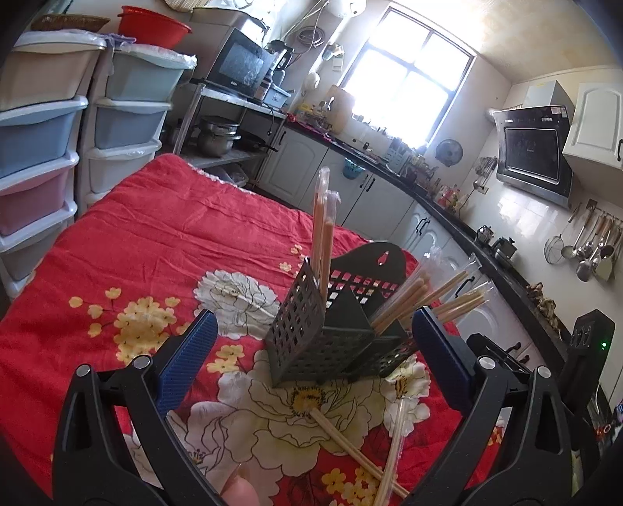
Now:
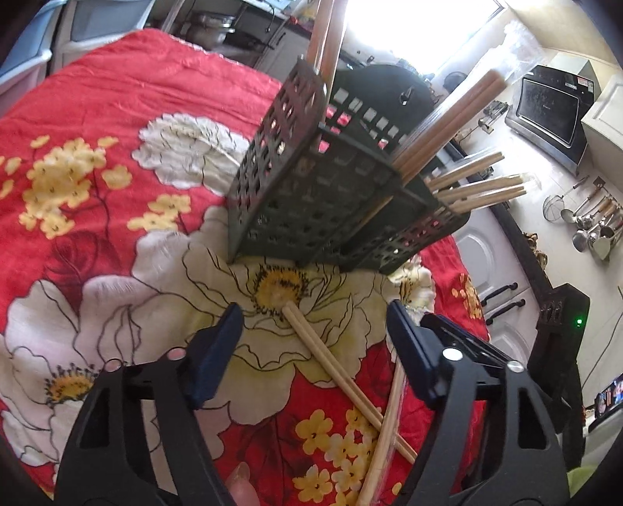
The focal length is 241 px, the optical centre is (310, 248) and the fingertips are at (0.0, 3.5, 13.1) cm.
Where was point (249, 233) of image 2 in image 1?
[286, 371]
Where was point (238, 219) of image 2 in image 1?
[278, 362]
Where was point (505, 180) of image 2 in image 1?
[466, 296]
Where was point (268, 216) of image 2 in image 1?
[297, 363]
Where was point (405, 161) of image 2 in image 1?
[380, 321]
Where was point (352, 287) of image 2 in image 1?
[356, 393]
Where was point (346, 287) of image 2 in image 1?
[351, 393]
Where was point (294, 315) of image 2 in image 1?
[317, 415]
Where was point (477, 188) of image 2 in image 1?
[445, 308]
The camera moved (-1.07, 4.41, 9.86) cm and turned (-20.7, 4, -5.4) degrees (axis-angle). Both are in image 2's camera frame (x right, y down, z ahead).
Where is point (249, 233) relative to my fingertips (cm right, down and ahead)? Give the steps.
Same point in image 1: (286, 371)
Lens distortion: too large to triangulate
Depth ≈ 13.8 cm
Right of the camera = (x − centre x) × depth ÷ focal length = (249 − 310) × 13.8 ÷ 241 = -3.5 cm
Down from the camera = (y − centre y) × depth ÷ focal length = (233 − 248) × 13.8 ÷ 241 = -0.9 cm
Offset = (right, down, depth) − fingertips = (-3.5, -0.9, 13.8) − (0.0, 3.5, 13.1) = (-3.5, -4.4, 0.7) cm
Between the fingers? no
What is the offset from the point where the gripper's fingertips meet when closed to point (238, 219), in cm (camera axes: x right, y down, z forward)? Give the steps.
Same point in image 1: (278, 362)
Lens distortion: too large to triangulate
Depth ≈ 14.4 cm
Right of the camera ≈ -4.5 cm
Down from the camera ≈ -1.8 cm
Offset = (right, down, depth) − fingertips = (-4.5, -1.8, 14.4) − (0.0, 3.5, 13.1) = (-4.5, -5.3, 1.3) cm
Between the fingers? no
